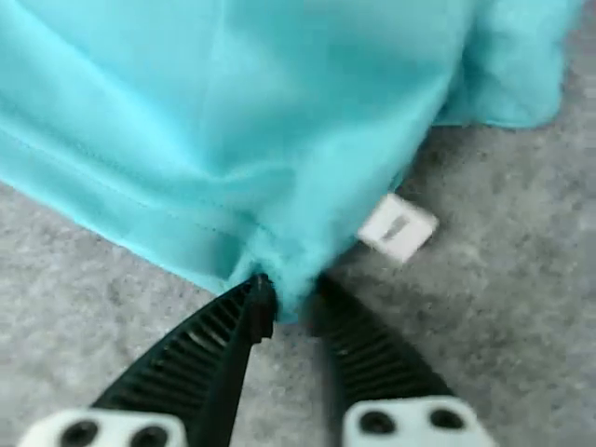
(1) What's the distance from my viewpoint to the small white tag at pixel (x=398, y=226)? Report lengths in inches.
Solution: 4.8 in
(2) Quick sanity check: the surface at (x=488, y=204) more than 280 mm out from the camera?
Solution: nope
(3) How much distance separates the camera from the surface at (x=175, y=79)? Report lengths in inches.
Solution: 4.8 in
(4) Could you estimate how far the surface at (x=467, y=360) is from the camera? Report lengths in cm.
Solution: 12.7 cm
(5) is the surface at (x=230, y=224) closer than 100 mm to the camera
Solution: nope
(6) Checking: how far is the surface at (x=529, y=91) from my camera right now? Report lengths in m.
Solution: 0.114 m
